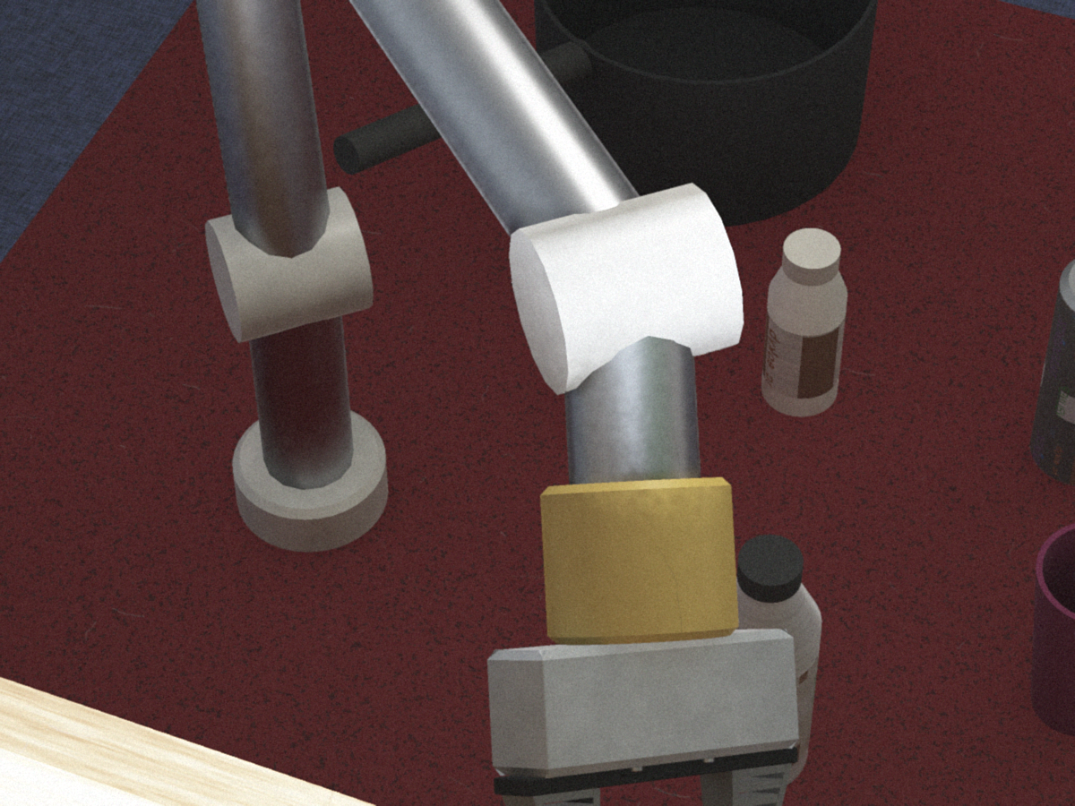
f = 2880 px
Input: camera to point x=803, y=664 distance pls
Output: roughly 1.35 metres
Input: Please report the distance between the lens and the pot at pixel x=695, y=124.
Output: roughly 1.61 metres
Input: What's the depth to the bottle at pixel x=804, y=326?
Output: roughly 1.52 metres
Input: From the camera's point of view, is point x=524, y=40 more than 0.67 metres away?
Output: yes
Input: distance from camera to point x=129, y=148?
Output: roughly 1.72 metres
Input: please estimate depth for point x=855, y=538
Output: roughly 1.52 metres
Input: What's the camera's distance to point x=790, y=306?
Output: roughly 1.52 metres
